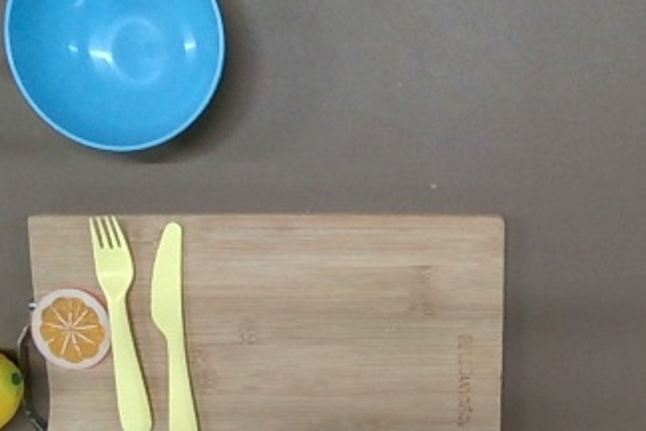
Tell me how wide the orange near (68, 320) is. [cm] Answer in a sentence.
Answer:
My estimate is 5.4 centimetres.
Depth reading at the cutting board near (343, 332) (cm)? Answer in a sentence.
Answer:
The cutting board near (343, 332) sits about 54.5 centimetres away.
